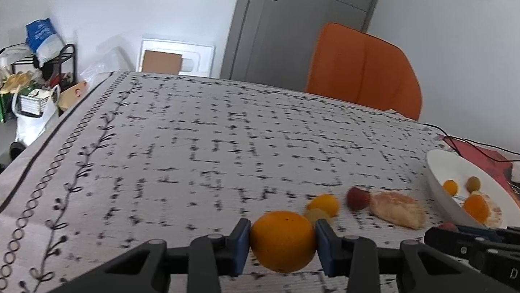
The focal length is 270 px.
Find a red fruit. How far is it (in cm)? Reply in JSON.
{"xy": [358, 198], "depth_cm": 26.1}
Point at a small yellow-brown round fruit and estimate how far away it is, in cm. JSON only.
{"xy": [328, 203], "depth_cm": 23.7}
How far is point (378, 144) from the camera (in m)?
0.412
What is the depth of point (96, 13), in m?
1.180
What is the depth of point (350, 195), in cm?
26.5
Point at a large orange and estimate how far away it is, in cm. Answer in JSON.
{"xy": [282, 235], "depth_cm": 12.7}
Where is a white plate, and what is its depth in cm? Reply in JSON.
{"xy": [445, 165], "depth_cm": 38.3}
